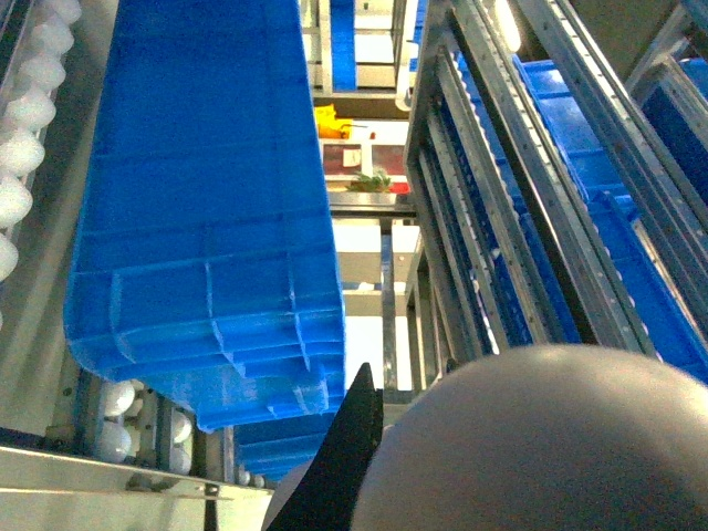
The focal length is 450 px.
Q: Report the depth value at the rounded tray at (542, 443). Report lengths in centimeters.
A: I'd say 6.1 cm.
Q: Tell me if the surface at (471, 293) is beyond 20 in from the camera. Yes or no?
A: Yes
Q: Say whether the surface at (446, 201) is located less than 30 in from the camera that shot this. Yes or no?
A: No
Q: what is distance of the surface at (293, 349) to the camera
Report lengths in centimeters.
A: About 29.8 cm.
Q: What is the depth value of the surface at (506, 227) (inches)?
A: The surface at (506, 227) sits about 31.5 in away.
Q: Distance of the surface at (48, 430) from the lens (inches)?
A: Estimated at 11.6 in.
